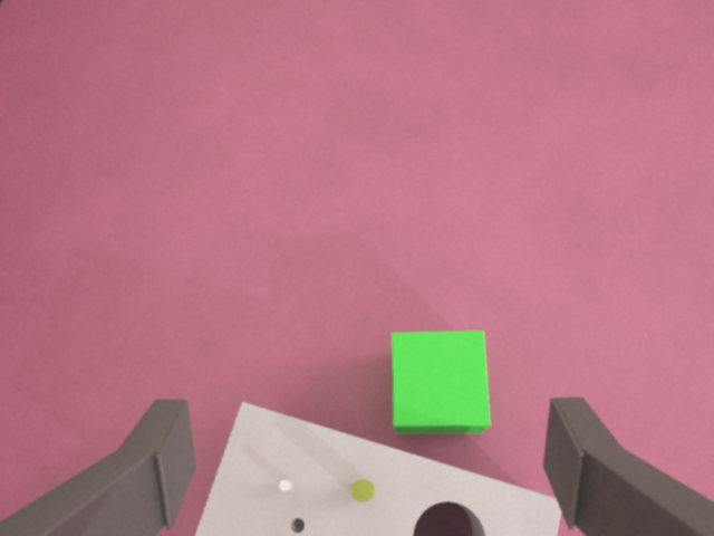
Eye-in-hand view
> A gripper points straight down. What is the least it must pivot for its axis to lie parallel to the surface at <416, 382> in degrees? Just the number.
90
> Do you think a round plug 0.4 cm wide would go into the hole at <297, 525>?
yes
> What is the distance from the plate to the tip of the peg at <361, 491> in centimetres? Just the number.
2.1
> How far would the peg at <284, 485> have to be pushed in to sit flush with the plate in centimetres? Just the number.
1.1
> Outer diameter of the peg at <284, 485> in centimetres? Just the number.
0.5
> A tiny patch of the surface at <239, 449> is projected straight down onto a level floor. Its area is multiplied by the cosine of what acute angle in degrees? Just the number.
0
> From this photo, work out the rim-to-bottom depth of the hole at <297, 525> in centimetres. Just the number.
1.0
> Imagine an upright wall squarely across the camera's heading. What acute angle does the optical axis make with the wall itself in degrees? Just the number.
20
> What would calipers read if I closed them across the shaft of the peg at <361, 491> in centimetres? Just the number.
1.0
